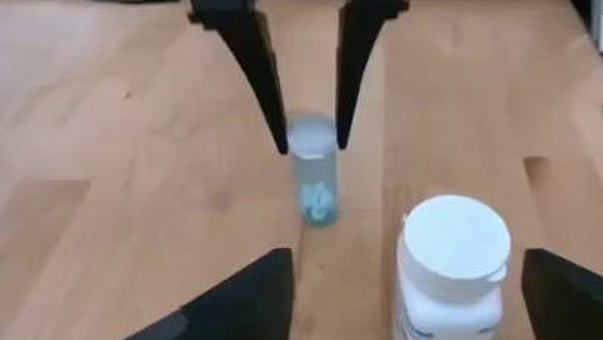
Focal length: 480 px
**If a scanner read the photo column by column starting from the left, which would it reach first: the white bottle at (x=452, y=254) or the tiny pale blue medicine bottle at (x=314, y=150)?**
The tiny pale blue medicine bottle.

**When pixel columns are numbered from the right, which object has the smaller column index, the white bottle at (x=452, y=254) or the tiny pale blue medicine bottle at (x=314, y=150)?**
The white bottle.

